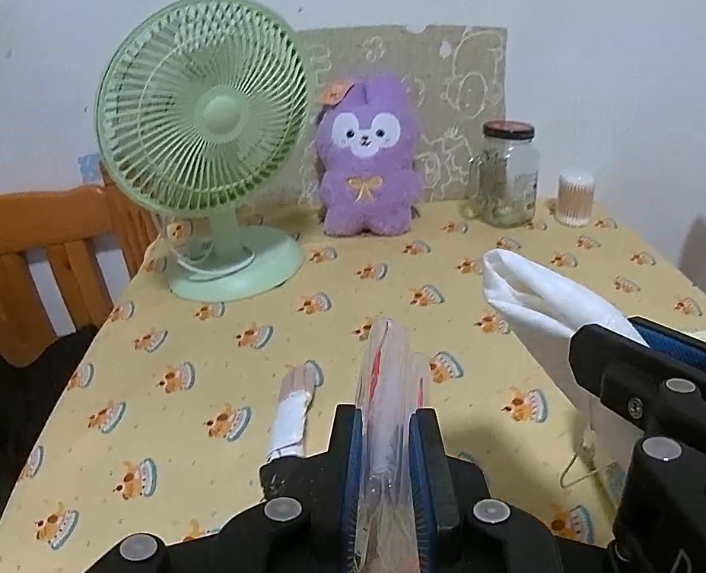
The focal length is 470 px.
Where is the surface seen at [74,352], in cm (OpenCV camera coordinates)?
(-52.1, 11.8, 75.7)

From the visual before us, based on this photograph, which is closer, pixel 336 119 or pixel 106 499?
pixel 106 499

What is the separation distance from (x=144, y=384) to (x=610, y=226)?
2.100 ft

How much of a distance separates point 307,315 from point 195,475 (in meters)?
0.213

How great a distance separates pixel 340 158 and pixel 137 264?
37.6cm

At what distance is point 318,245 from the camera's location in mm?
621

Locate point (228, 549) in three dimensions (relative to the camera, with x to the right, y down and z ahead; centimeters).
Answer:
(-2.1, 4.2, 6.5)

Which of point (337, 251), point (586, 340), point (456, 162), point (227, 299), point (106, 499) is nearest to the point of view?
point (586, 340)

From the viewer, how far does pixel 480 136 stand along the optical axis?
68.4 cm

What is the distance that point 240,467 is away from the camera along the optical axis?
0.313 meters

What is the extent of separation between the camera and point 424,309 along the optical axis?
1.542ft

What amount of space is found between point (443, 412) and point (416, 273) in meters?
0.219

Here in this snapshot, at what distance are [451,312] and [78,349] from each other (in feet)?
2.246

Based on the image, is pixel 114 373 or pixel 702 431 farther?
pixel 114 373

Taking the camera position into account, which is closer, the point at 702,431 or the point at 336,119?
the point at 702,431

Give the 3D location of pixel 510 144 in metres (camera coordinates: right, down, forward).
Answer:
(0.205, -0.189, 0.575)

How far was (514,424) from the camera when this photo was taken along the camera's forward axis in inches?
12.83

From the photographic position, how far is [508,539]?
66 mm

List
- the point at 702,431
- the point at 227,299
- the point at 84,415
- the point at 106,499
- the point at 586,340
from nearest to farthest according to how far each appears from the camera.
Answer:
the point at 702,431 < the point at 586,340 < the point at 106,499 < the point at 84,415 < the point at 227,299

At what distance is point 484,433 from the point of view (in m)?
0.323

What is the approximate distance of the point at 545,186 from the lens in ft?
2.390

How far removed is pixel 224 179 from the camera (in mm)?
425

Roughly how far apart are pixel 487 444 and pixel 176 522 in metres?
0.224
